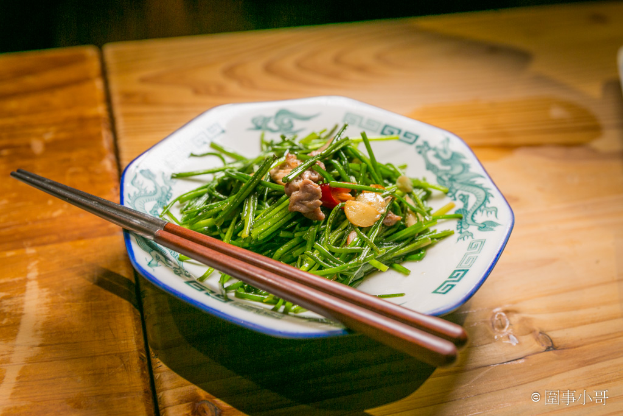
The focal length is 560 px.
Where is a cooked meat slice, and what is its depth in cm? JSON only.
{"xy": [305, 197], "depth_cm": 27.7}
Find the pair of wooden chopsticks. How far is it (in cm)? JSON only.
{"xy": [281, 278], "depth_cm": 22.9}
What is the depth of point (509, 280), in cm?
30.6
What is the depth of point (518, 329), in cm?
28.1
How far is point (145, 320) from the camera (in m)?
0.271
